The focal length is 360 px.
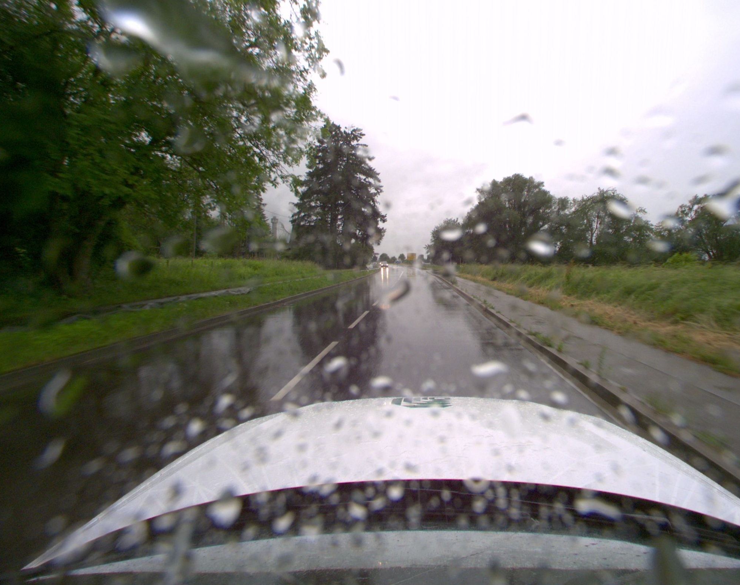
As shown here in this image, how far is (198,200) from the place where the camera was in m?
16.8

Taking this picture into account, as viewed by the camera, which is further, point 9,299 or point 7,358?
point 9,299

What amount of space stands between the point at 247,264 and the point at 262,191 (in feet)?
46.7

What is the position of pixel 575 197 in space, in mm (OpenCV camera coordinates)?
(39225, -17933, 63225)

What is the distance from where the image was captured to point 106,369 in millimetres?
7346

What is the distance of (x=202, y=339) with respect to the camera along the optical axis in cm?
1019

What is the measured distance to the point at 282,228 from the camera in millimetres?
64644

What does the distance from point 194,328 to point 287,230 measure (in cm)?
5790

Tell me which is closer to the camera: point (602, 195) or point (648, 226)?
point (648, 226)

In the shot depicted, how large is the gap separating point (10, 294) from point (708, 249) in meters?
99.1

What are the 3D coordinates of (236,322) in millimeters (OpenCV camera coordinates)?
(-3937, 845, 11659)

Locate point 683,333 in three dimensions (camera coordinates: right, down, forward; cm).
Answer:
(559, 73, 585)

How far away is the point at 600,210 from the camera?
60.0m

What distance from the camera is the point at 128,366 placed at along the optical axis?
7.81m

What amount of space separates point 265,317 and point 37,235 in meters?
7.10

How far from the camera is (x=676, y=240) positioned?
64311 millimetres

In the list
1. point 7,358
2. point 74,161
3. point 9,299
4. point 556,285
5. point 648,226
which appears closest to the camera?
point 7,358

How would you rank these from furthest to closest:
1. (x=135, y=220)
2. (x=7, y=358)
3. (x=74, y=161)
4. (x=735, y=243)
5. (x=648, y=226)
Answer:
(x=735, y=243) > (x=648, y=226) > (x=135, y=220) > (x=74, y=161) > (x=7, y=358)

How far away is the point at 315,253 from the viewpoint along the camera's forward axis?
62060 mm

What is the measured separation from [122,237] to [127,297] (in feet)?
18.5

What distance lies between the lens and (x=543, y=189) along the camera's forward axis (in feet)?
207

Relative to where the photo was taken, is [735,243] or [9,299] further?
[735,243]

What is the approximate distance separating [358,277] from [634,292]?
27229mm
